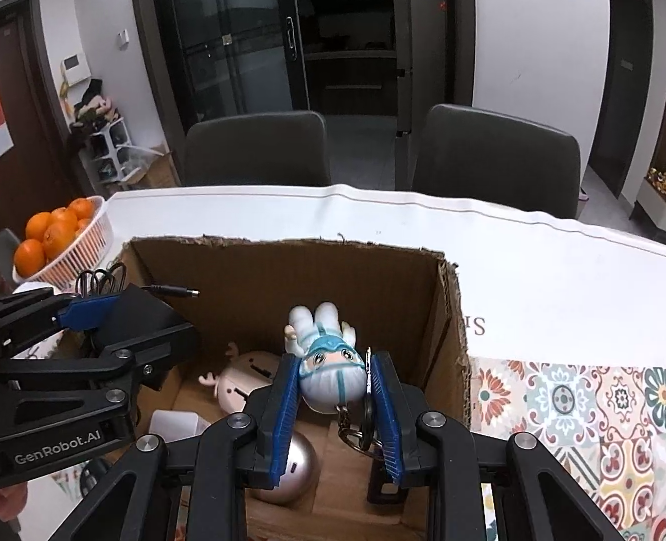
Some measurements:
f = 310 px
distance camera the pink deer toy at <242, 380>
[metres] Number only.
0.216
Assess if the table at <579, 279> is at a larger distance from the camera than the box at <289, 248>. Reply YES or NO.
YES
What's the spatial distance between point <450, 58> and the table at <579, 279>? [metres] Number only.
1.142
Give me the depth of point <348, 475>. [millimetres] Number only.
200
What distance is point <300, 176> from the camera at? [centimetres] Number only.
58.5
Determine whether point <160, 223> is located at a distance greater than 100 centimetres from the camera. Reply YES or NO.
NO
